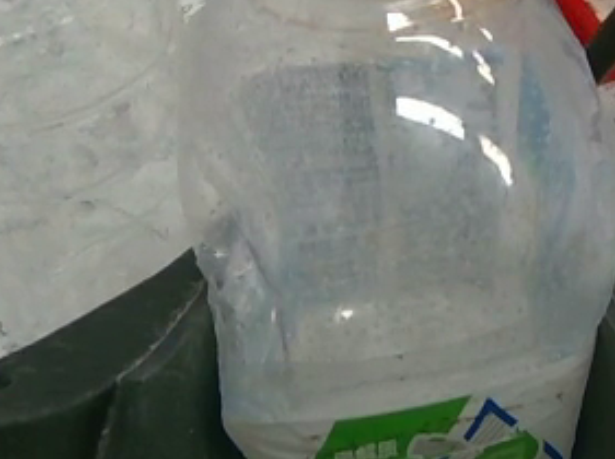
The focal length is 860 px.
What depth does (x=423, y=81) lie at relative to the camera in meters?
0.09

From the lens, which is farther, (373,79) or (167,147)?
(167,147)

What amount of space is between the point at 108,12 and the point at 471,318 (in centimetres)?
11.0

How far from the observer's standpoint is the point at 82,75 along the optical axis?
176 millimetres

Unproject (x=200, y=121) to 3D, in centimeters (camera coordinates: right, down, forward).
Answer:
(-1.2, -1.3, 10.1)

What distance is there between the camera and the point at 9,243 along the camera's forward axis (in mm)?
209

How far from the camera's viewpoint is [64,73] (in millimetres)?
174

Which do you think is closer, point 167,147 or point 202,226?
point 202,226

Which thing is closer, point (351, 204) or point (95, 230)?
point (351, 204)

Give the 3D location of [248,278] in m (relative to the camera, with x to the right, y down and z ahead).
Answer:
(-0.006, 0.005, 0.095)

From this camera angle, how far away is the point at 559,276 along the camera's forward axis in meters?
0.09

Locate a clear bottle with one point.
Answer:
(397, 250)

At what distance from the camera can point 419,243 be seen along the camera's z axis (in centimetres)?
8.8

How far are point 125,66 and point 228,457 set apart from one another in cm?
10.0

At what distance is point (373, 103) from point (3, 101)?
108 mm

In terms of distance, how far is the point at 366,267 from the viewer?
0.09 meters

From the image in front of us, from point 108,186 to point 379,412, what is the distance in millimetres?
122

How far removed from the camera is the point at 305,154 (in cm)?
9.2
